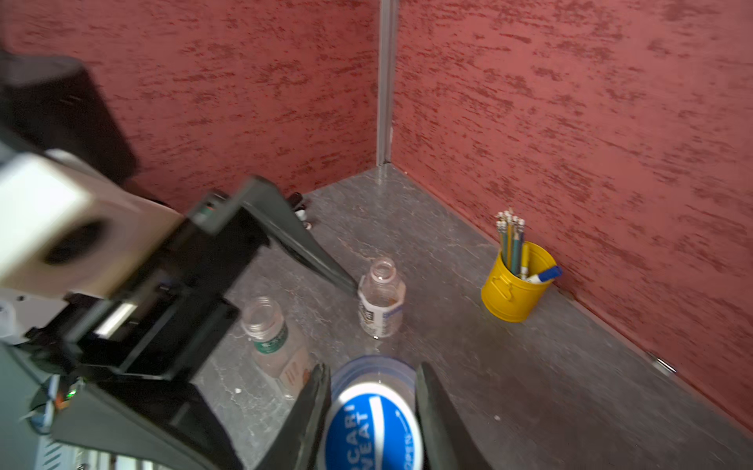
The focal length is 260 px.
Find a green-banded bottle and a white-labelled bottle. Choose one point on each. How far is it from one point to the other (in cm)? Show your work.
Green-banded bottle: at (269, 333), depth ≈ 28.7 cm
White-labelled bottle: at (381, 302), depth ≈ 33.0 cm
Difference across the image ≈ 12.5 cm
Depth difference = 33.0 − 28.7 = 4.3 cm
Straight-line distance = √(difference across the image² + depth difference²) = √(12.5² + 4.3²) = 13.2 cm
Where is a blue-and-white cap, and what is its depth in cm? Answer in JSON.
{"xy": [373, 427], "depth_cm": 7.9}
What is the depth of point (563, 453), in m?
0.366
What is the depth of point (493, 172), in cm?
61.1
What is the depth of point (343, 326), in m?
0.494
